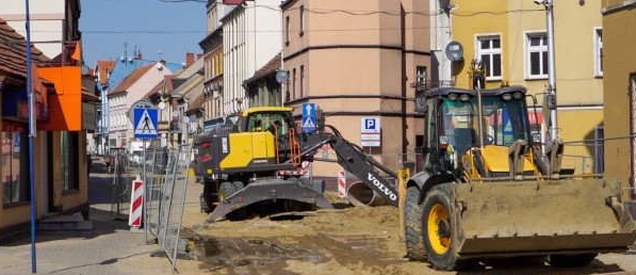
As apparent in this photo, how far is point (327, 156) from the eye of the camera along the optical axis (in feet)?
124

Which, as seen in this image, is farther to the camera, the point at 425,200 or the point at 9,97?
the point at 9,97

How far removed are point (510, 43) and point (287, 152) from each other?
9.10 meters

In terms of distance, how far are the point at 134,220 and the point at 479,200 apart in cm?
935

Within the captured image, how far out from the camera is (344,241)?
771 inches

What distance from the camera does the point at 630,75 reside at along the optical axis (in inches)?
773

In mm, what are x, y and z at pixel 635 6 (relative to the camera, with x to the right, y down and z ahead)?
(6232, -2562, 19330)

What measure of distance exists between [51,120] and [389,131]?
923 inches

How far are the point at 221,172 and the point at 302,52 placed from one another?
766 inches

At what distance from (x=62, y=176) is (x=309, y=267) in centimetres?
1030

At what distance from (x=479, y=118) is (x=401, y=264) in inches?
98.6

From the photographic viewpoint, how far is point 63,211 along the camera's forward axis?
76.0 ft

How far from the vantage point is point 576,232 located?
12602 millimetres

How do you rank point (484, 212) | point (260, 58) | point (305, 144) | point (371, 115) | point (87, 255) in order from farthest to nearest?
point (260, 58), point (371, 115), point (305, 144), point (87, 255), point (484, 212)

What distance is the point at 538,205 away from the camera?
12.7 metres

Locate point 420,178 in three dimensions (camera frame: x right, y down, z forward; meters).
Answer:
(1.63, 0.65, 15.68)

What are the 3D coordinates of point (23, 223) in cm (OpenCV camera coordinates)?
(-577, 168, 1936)

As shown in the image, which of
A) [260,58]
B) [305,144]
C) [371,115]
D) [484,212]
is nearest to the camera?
[484,212]

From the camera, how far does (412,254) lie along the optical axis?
1492cm

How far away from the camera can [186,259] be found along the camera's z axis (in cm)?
1675

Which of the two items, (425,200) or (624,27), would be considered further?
(624,27)

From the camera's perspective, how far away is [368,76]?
1632 inches
